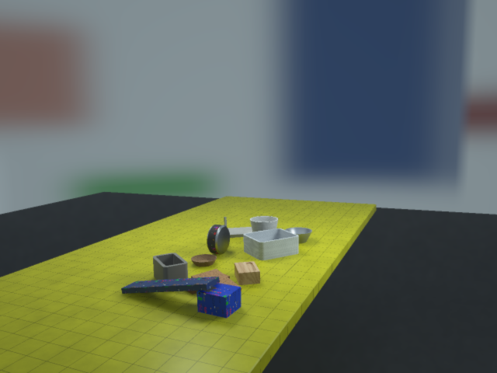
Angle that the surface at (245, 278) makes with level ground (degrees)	90
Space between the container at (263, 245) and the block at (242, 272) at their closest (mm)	99
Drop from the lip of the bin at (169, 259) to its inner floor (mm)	43
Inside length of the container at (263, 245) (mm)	122
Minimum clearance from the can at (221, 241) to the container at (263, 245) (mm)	42
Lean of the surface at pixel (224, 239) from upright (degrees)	0
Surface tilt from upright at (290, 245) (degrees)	0
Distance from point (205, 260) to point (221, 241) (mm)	79
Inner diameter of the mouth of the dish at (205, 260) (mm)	68
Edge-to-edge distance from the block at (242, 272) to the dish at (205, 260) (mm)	86
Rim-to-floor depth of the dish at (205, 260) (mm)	14
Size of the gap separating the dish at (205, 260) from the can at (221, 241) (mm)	26
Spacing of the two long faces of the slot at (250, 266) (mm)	16
